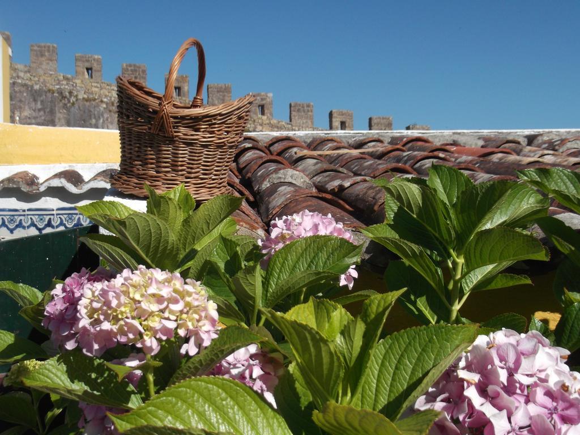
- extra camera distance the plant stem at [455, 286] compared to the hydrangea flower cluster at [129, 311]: 192 mm
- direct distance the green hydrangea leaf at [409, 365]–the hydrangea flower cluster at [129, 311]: 304 mm
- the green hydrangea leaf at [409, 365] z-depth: 883 mm
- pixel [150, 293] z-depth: 917 mm
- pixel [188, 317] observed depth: 918 mm
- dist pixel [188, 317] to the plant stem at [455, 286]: 375 mm
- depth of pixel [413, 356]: 885 mm
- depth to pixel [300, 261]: 1035 mm
